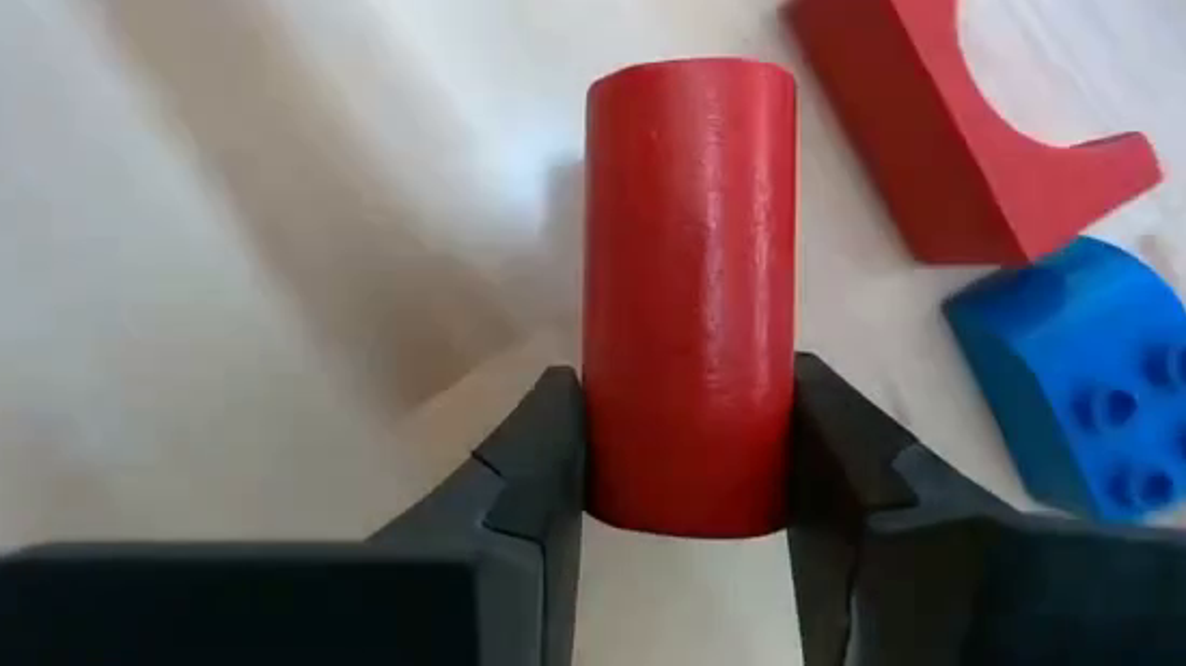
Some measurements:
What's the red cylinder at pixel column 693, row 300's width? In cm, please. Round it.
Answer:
3
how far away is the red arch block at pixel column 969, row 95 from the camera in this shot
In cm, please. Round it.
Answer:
11
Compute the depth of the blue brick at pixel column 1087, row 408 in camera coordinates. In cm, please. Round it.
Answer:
12
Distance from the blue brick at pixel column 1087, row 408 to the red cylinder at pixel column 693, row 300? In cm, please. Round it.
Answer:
9
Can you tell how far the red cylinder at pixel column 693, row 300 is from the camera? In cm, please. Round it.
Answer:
8
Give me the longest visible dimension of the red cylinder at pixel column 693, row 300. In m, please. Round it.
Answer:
0.06
